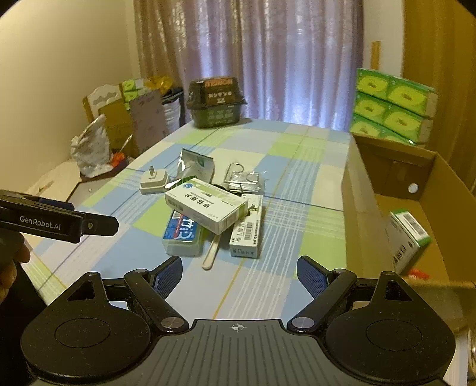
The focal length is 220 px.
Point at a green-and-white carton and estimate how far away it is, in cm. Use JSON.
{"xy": [409, 240], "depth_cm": 17.9}
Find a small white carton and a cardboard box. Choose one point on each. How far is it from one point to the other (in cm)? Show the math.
Small white carton: at (246, 230), depth ≈ 32.9 cm
Cardboard box: at (360, 207), depth ≈ 26.7 cm
Offset across the image ≈ 15.4 cm
Depth offset = 32.9 − 26.7 = 6.2 cm
Straight-line distance = √(offset across the image² + depth offset²) = √(15.4² + 6.2²) = 16.6 cm
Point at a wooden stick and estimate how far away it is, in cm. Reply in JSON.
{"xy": [211, 252], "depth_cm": 32.8}
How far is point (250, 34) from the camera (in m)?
1.220
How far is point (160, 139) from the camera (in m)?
1.478
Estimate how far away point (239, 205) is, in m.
0.334
